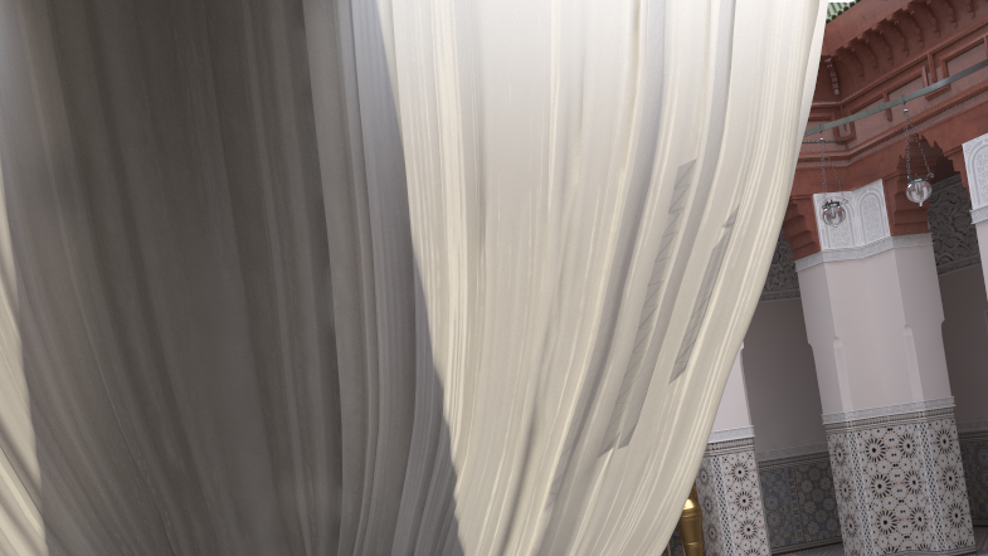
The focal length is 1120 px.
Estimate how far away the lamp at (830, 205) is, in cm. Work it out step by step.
Edge pixels: (824, 138), (828, 225)
True span ≈ 30.5 cm
Span in the image = √((828 - 824)² + (225 - 138)²) = 87 px
Depth = focal length · true span / span in the image = 1120 · 30.5 / 87 = 392.6 cm
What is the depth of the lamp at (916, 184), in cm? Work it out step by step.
Edge pixels: (904, 95), (909, 200)
True span ≈ 34.7 cm
Span in the image = √((909 - 904)² + (200 - 95)²) = 105 px
Depth = focal length · true span / span in the image = 1120 · 34.7 / 105 = 370.1 cm
